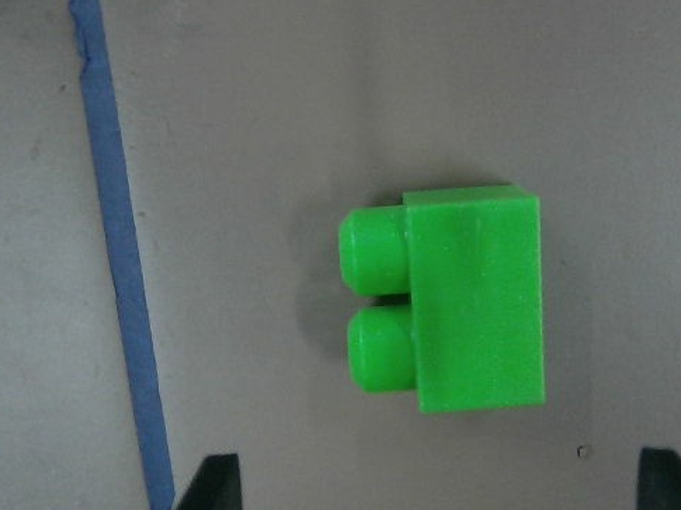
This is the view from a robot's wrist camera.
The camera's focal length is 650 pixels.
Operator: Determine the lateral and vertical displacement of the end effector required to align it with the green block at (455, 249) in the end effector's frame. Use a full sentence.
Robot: Relative to where the gripper currently aims, the green block at (455, 249) lies 0.7 cm right and 5.0 cm up.
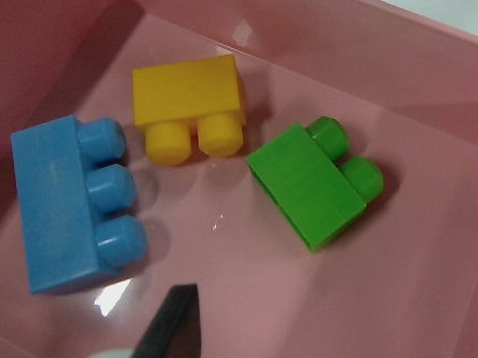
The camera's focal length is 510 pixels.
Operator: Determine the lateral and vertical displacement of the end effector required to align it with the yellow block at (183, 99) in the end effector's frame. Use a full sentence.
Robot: Relative to where the gripper currently aims, the yellow block at (183, 99) lies 9.0 cm left and 4.8 cm up.
